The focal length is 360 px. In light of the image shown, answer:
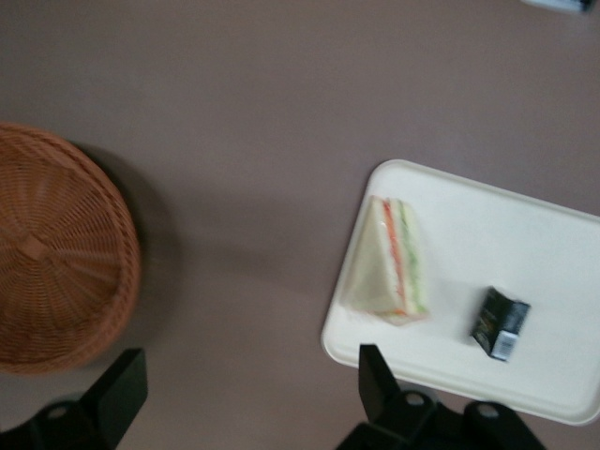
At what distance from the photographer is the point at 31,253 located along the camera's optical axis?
0.448 meters

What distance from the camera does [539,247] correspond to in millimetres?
451

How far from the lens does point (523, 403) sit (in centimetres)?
48.0

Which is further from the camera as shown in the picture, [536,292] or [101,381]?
[536,292]

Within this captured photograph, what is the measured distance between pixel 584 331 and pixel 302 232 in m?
0.385

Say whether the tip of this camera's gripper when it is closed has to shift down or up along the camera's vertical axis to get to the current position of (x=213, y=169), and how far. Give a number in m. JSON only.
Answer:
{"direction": "up", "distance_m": 0.127}

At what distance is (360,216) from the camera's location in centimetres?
45.0

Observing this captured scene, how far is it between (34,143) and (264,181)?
256 millimetres

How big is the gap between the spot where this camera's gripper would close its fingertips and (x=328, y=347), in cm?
33.0

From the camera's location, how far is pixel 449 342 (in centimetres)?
47.1

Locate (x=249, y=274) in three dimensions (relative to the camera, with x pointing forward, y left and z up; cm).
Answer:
(46.5, 6.7, -5.7)

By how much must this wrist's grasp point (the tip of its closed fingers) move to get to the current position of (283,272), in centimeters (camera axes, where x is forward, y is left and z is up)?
(30.1, 1.2, -0.2)

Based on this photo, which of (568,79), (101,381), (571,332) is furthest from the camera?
(571,332)

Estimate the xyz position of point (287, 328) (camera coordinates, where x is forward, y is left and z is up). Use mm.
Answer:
(475, 20, -129)

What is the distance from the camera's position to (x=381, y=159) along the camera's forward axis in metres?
0.441

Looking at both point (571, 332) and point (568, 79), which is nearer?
point (568, 79)

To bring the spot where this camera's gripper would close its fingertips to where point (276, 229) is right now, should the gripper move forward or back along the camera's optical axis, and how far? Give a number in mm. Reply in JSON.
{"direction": "forward", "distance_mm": 293}

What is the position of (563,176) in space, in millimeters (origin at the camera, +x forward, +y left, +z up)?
(439, -318, 65)

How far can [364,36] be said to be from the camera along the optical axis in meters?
0.421

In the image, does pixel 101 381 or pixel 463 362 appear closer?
pixel 101 381

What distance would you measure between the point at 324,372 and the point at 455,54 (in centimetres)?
42.6

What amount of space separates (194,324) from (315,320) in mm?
159

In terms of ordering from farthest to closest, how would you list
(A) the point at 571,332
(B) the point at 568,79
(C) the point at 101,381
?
(A) the point at 571,332
(B) the point at 568,79
(C) the point at 101,381

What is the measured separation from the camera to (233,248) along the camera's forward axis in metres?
0.461

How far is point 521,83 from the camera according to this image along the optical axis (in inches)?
16.74

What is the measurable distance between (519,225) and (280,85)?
33.9cm

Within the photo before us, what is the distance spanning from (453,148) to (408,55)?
0.121 meters
